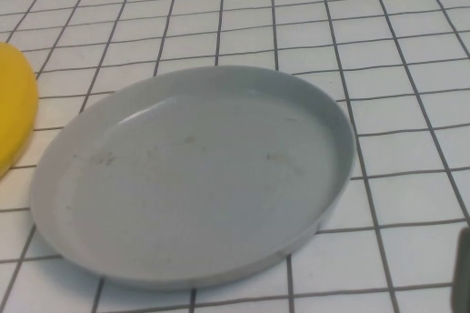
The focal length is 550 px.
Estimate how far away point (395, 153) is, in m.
0.336
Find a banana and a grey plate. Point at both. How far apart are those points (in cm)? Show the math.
Banana: pixel (14, 115), depth ~ 35.5 cm
Grey plate: pixel (195, 169), depth ~ 33.8 cm
Gap across the image ~ 12.3 cm
Depth gap = 35.5 - 33.8 = 1.7 cm
Straight-line distance = sqrt(gap across the image**2 + depth gap**2) = sqrt(12.3**2 + 1.7**2) = 12.4 cm
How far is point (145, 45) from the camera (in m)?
0.469
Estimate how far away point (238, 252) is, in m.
0.287
